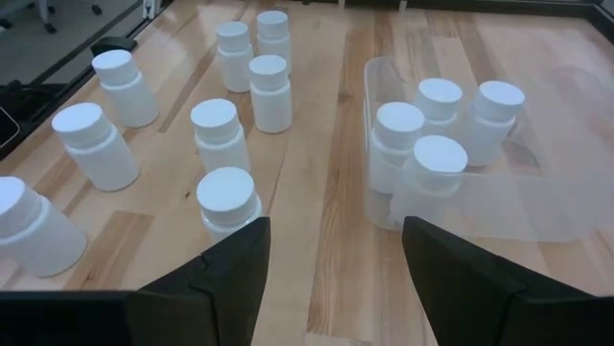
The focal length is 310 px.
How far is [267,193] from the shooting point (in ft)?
0.917

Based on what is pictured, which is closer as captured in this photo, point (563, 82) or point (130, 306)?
point (130, 306)

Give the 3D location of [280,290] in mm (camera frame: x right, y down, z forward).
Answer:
(-19, 81, 223)

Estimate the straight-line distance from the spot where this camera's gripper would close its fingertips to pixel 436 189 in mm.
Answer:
125

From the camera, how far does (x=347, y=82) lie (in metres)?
0.397

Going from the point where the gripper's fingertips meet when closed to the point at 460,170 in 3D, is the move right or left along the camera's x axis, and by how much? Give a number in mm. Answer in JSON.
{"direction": "right", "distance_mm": 88}

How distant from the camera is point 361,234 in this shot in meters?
0.253

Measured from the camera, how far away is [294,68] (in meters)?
0.418

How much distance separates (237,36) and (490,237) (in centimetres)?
30.8

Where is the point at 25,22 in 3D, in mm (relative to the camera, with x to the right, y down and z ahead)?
(-2095, -1144, 2316)

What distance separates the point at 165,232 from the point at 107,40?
0.351 meters

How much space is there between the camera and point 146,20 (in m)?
0.509

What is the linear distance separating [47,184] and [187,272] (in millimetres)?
306

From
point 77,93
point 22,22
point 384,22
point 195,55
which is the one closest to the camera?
point 77,93

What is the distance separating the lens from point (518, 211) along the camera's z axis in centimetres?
23.0

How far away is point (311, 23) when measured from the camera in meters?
0.510

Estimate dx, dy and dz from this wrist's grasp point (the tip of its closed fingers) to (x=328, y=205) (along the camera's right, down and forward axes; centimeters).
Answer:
(0.8, 0.6, 16.3)

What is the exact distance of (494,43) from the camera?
47.0cm

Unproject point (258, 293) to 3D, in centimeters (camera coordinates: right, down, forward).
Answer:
(-1.4, 3.3, 8.9)

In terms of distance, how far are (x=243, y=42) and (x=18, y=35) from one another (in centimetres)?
282.7

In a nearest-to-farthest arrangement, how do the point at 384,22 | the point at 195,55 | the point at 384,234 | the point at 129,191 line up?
the point at 384,234, the point at 129,191, the point at 195,55, the point at 384,22

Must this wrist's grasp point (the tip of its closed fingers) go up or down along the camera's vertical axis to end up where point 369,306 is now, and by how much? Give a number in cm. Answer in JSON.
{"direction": "down", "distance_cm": 7.1}

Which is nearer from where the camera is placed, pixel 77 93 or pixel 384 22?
pixel 77 93

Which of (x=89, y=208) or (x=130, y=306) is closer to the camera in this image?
(x=130, y=306)

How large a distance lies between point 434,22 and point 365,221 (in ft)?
1.376

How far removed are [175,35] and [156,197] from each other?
0.321 metres

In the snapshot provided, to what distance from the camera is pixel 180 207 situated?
26.9 cm
